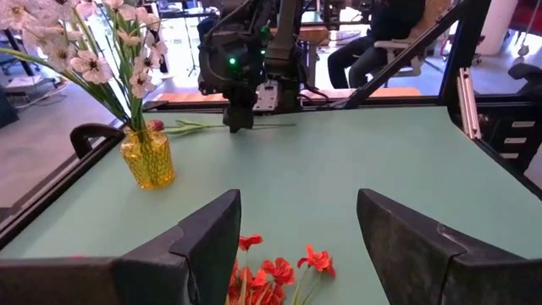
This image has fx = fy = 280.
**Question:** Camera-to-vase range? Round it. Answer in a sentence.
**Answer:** I'd estimate 42 cm.

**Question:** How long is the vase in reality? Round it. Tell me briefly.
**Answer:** 10 cm end to end.

